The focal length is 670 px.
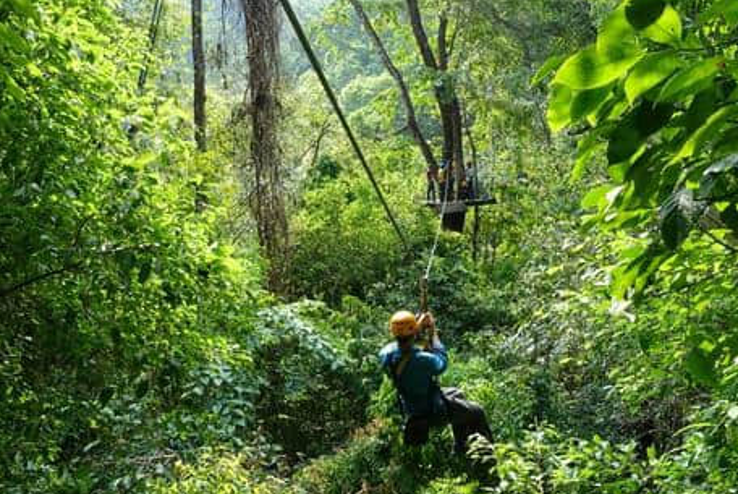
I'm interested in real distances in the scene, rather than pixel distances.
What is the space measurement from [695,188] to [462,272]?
9.51 m

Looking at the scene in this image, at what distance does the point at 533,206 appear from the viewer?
10.9 meters

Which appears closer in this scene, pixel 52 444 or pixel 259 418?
pixel 52 444

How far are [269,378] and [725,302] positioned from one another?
15.6 feet

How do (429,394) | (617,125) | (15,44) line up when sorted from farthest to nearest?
(429,394) > (15,44) > (617,125)

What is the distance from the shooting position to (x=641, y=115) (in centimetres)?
65

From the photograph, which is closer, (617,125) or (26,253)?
(617,125)

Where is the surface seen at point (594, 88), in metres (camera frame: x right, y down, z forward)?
(0.22, -0.16, 0.67)

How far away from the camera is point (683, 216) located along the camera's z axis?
618 mm

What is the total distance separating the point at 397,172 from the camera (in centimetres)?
1429

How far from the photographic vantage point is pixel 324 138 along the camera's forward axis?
15.2 m

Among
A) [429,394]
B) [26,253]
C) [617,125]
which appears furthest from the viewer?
[429,394]

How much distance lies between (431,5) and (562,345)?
7.90 metres

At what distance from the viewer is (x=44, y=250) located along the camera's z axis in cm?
174

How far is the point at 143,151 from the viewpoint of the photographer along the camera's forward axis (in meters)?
2.35

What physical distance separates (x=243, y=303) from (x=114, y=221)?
939 mm

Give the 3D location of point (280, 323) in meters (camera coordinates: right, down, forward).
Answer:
(-0.67, 0.58, 5.15)

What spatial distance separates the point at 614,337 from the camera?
3.44 meters

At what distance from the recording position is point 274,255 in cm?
616

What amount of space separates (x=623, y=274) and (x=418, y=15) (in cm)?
993

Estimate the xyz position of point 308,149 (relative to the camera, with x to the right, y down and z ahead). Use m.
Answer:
(-1.29, -2.08, 14.49)

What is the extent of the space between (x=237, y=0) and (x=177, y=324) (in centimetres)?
380

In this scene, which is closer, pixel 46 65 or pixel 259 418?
pixel 46 65
